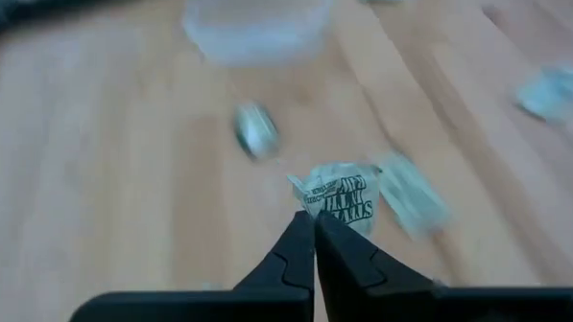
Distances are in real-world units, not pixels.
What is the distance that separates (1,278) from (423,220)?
0.34 metres

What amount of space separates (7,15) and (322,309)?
24.84 inches

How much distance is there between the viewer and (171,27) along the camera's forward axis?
408 millimetres

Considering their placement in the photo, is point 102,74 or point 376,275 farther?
point 102,74

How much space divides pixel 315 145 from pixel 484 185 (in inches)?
5.00

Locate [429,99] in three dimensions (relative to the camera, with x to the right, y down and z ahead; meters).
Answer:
(0.122, -0.053, 0.267)

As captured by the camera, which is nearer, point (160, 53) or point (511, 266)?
point (511, 266)

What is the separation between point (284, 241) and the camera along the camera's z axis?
8.0 centimetres

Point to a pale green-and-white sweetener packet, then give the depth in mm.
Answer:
(340,195), 115 mm

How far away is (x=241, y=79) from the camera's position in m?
0.33

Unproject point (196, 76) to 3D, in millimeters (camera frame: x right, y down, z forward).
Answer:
(-100, -94, 344)

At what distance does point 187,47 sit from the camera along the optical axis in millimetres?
376

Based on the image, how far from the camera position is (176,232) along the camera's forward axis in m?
0.24

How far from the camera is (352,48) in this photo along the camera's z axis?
12.59 inches

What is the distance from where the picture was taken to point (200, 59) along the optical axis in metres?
0.36

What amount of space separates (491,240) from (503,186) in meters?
0.04

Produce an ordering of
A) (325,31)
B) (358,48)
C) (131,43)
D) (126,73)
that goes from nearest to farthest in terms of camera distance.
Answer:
(358,48)
(325,31)
(126,73)
(131,43)

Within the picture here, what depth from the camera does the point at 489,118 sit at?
0.807 feet
